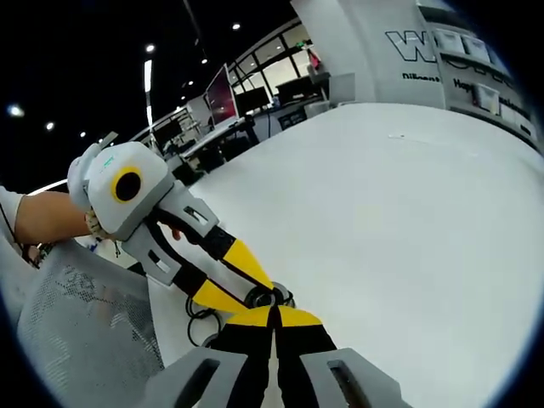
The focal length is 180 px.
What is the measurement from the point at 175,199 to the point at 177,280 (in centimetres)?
7.2

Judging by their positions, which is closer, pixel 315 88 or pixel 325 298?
pixel 325 298

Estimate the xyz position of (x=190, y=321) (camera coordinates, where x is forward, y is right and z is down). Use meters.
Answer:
(0.155, -0.090, 0.114)

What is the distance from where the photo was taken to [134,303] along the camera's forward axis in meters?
0.190

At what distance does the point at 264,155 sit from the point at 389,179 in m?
0.347

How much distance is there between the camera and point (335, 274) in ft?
0.496

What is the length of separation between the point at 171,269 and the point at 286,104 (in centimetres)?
211.2

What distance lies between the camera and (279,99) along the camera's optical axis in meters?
1.855

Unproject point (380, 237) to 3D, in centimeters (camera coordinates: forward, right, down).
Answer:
(16.0, 10.9, 2.1)

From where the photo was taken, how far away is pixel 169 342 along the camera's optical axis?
14.0 centimetres

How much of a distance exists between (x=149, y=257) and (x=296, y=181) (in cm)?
25.1

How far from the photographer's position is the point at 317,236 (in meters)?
0.194

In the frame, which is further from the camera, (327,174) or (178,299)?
(327,174)

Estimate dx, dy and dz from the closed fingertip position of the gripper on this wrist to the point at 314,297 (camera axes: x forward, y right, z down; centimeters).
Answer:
(1.6, 3.1, 0.8)

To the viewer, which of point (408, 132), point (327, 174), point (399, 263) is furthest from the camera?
point (408, 132)

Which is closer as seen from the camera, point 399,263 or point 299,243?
point 399,263

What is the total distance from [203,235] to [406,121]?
611 millimetres

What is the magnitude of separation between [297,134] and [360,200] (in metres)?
0.435

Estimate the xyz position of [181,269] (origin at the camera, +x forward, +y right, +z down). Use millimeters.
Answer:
(123, -72, 41)

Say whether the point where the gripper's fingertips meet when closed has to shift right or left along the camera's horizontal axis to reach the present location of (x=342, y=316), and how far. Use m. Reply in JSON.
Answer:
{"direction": "right", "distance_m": 0.050}

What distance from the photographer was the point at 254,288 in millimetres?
145

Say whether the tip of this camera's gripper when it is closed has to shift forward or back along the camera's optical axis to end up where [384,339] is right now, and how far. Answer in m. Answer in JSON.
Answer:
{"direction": "back", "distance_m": 0.036}

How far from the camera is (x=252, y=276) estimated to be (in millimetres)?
133

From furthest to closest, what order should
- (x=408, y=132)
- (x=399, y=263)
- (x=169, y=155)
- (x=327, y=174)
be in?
(x=169, y=155) → (x=408, y=132) → (x=327, y=174) → (x=399, y=263)

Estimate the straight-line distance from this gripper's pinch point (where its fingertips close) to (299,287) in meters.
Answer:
0.035

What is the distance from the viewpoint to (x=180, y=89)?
10.281ft

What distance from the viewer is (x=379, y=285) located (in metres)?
0.125
